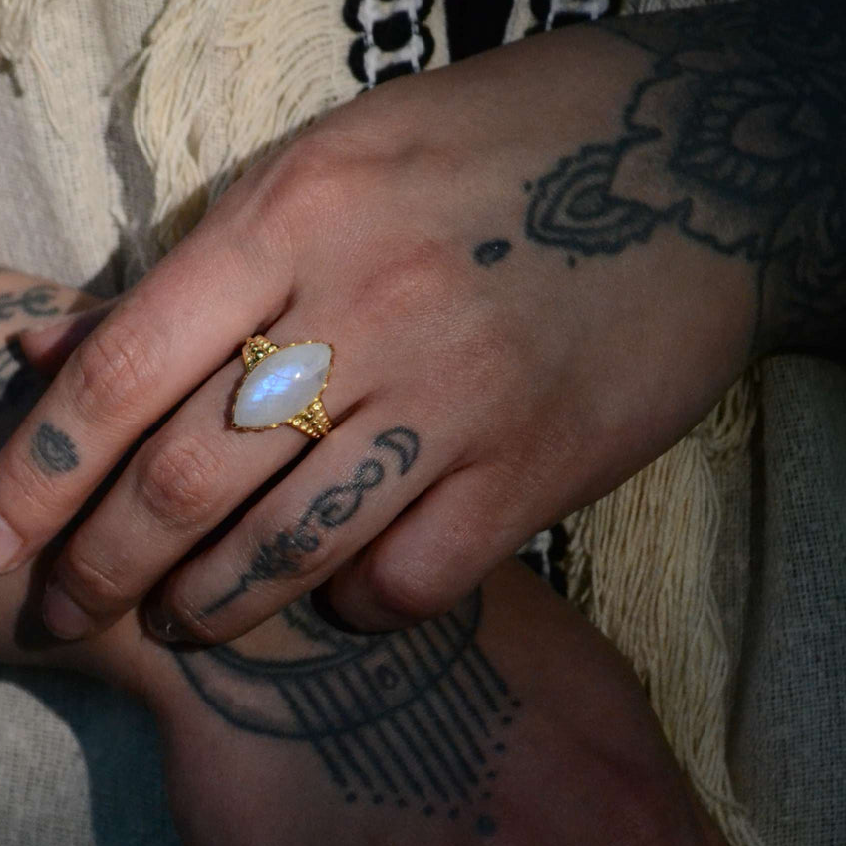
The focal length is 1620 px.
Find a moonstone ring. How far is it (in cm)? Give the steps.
Position in the image: (284, 387)
Edges: (241, 428), (327, 344)
Span in pixels = √((327 - 241)² + (428 - 344)²) = 120 px
Actual span ≈ 2.2 cm
Distance from the camera = focal length × actual span / span in pixels = 1620 × 2.2 / 120 = 29.7 cm
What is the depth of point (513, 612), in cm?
34.1
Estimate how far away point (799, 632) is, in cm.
35.4
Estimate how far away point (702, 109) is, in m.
0.33
